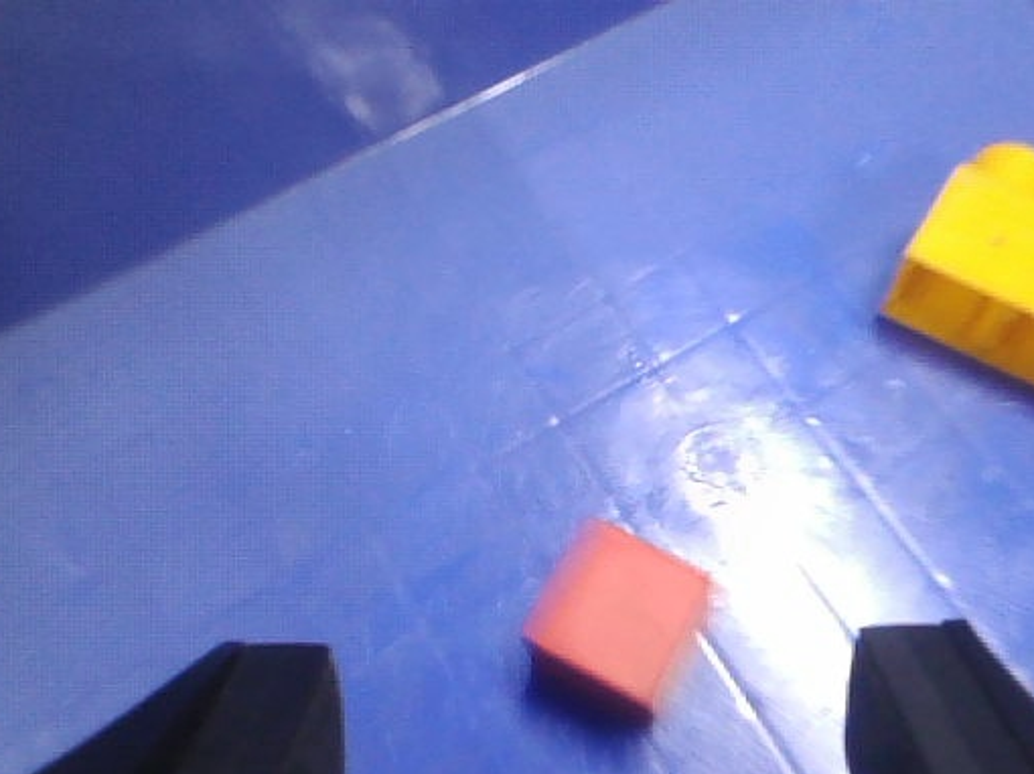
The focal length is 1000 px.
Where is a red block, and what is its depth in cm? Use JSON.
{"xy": [623, 606], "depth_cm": 23.2}
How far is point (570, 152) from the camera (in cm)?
33.3
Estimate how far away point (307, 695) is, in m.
0.097
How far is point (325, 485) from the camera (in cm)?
28.9
